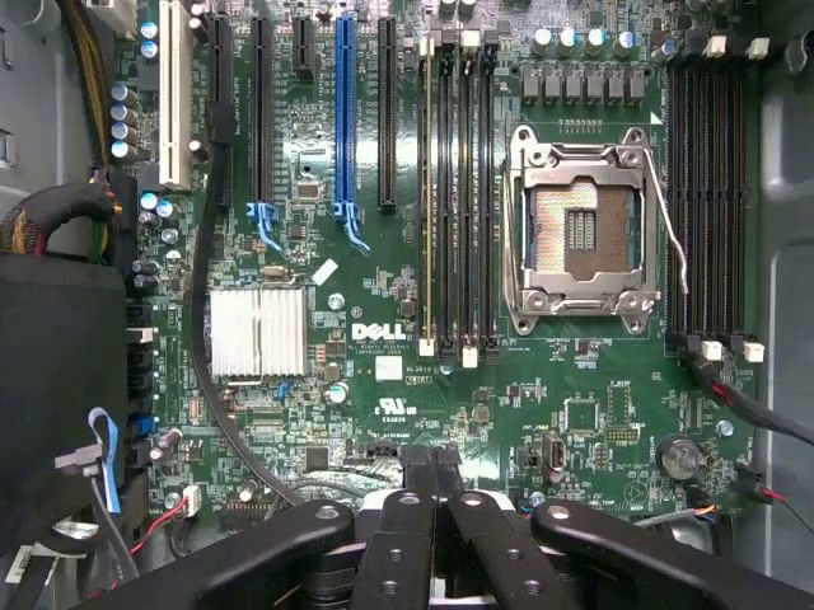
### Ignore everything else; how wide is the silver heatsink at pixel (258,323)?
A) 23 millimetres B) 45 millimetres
B) 45 millimetres

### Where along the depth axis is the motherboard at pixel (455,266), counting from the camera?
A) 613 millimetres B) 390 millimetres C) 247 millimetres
C) 247 millimetres

